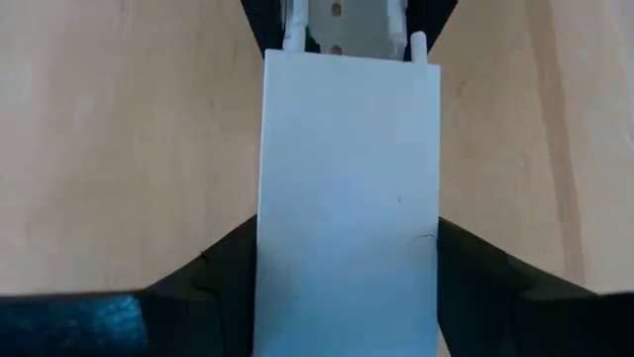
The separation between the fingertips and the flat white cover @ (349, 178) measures 30 mm.
